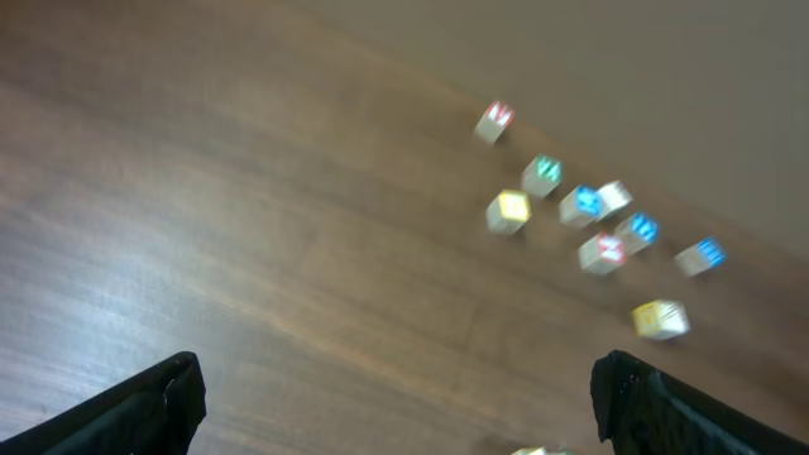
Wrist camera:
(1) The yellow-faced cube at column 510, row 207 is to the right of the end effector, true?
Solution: Yes
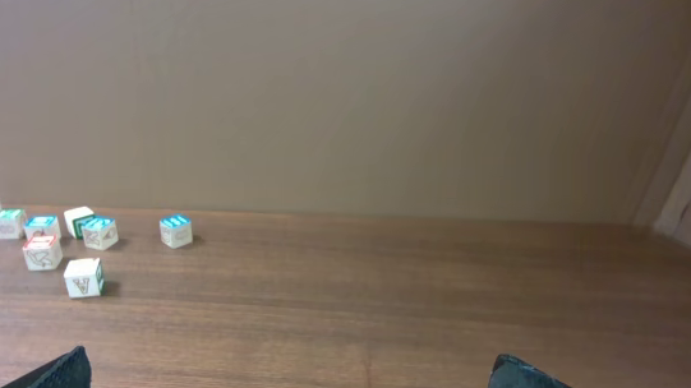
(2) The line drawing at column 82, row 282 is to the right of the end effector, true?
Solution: No
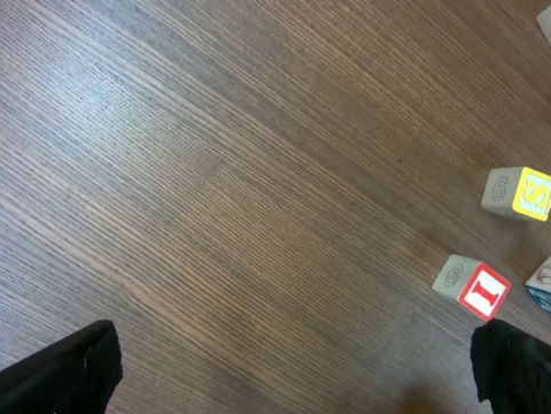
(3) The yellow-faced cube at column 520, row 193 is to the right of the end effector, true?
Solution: Yes
